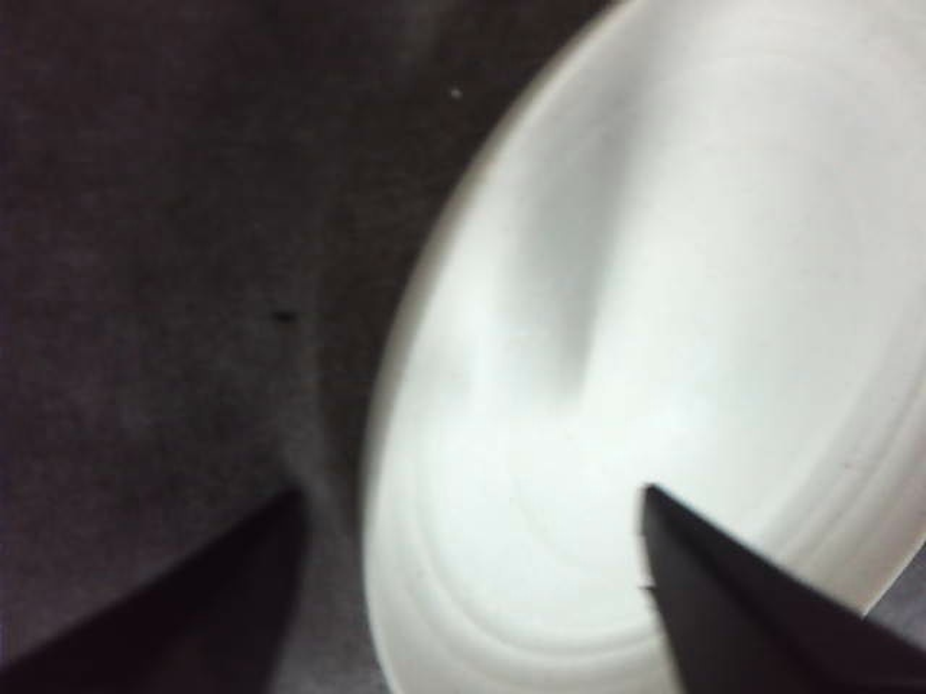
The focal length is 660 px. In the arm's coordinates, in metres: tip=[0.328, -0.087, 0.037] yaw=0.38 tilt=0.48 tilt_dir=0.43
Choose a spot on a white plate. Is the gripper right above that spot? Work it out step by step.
White plate: pixel (650, 289)
Spot straight below the gripper: (454, 480)
Gap right in the image: about 0.046 m
Gap up in the image: about 0.033 m
Image right, in the arm's axes = (cos(yaw), sin(yaw)) = (cos(0.38), sin(0.38)) = (0.929, 0.371)
Image up, in the arm's axes = (-sin(yaw), cos(yaw)) = (-0.371, 0.929)
Move = gap right * image right + gap up * image up = 0.046 * (0.929, 0.371) + 0.033 * (-0.371, 0.929) = (0.030, 0.048) m
New position = tip + move = (0.328, -0.087) + (0.030, 0.048) = (0.358, -0.039) m
Length of the move = sqrt(0.030^2 + 0.048^2) = 0.057 m
Lined up (within 0.02 m)? 0.057 >= 0.02, so no
